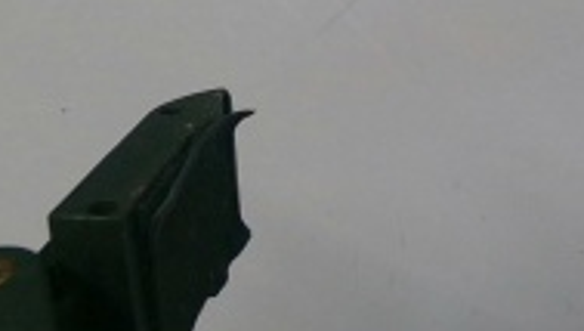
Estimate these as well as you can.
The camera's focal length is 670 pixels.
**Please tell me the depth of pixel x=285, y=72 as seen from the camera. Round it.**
Approximately 0.23 metres.

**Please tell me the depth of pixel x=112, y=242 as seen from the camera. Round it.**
Approximately 0.07 metres.

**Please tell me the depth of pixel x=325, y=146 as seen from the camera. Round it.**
Approximately 0.20 metres.

